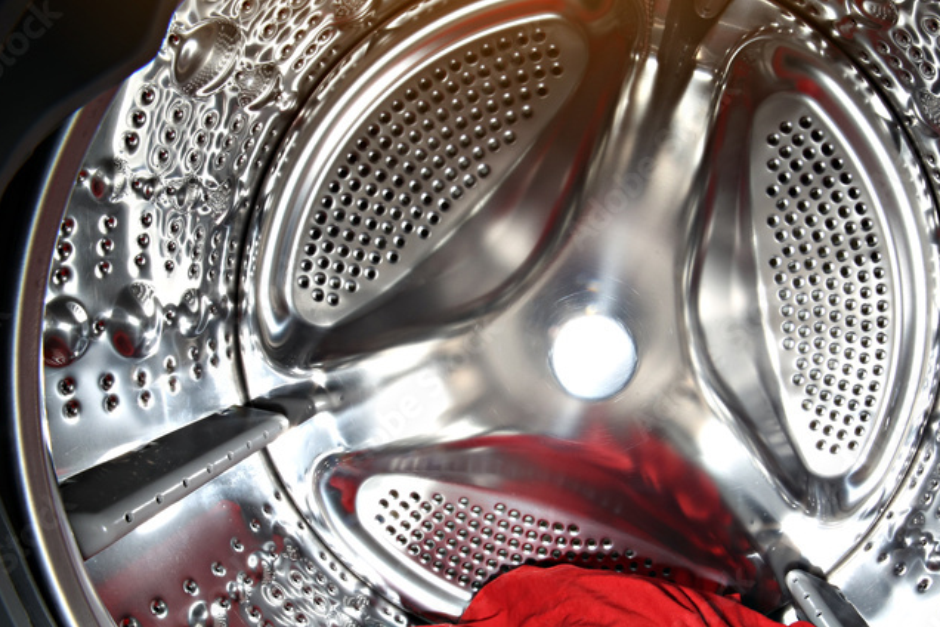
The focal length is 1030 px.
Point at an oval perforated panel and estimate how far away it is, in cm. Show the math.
Location: (823, 284)
Opposite edges: (797, 98), (844, 470)
Apparent size = √((844 − 797)² + (470 − 98)²) = 375 px
Actual size ≈ 19.6 cm
Depth = focal length × actual size / apparent size = 1030 × 19.6 / 375 = 53.8 cm
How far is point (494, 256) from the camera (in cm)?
56.2
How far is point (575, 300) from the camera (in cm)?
57.3
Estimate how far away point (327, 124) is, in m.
0.516
